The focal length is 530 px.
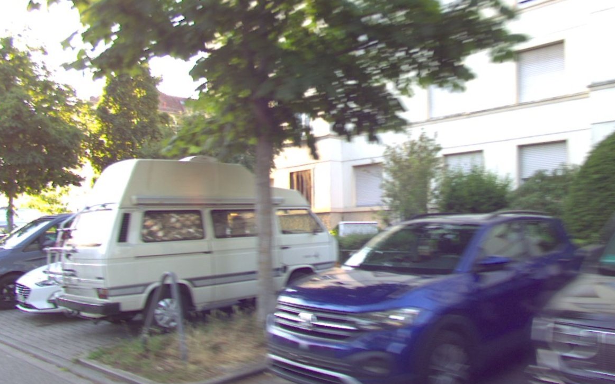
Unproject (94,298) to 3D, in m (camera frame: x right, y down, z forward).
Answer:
(-2.85, 1.40, 7.40)

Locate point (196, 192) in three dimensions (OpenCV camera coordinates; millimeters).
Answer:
(-1649, 8, 8205)

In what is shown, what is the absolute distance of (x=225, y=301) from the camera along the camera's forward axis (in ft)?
27.0

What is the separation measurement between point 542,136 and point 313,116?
11.4 m

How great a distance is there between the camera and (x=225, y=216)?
397 inches

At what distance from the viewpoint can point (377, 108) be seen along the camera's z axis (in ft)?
24.3

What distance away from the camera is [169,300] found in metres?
7.52

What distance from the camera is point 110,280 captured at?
7.07m

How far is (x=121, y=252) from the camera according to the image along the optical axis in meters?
7.18

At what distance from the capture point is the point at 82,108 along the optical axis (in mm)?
28624

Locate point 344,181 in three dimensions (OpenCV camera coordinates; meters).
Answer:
(1.57, -0.41, 22.16)

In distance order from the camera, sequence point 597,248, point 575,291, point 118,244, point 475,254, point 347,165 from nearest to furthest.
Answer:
point 575,291 < point 597,248 < point 475,254 < point 118,244 < point 347,165

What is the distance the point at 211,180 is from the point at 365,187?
13642 millimetres

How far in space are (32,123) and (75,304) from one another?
9.67 metres

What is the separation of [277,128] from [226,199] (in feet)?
5.72

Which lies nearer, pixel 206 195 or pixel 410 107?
pixel 410 107

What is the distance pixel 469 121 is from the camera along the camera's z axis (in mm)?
17870

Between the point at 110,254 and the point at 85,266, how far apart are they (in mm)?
585

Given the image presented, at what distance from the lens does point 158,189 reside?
781 cm

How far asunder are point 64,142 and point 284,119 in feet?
36.6

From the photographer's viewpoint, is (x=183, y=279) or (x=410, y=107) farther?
(x=183, y=279)

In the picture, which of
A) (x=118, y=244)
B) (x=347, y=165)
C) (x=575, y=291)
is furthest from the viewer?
(x=347, y=165)

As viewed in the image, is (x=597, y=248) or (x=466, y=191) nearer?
(x=597, y=248)
